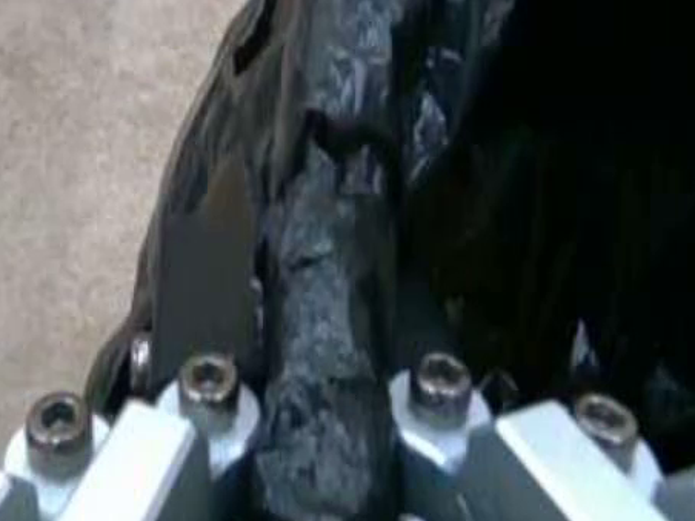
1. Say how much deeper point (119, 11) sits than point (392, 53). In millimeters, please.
The offset in depth of point (119, 11) relative to point (392, 53) is 505 mm.
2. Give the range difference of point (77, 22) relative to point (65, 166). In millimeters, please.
Point (77, 22) is farther from the camera than point (65, 166) by 84 mm.
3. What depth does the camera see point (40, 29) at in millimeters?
Seen from the camera, point (40, 29) lies at a depth of 596 mm.
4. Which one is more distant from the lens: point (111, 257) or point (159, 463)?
Looking at point (111, 257) and point (159, 463), the one further back is point (111, 257).
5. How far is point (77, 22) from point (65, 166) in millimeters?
Taking depth into account, point (77, 22) and point (65, 166) are 134 mm apart.
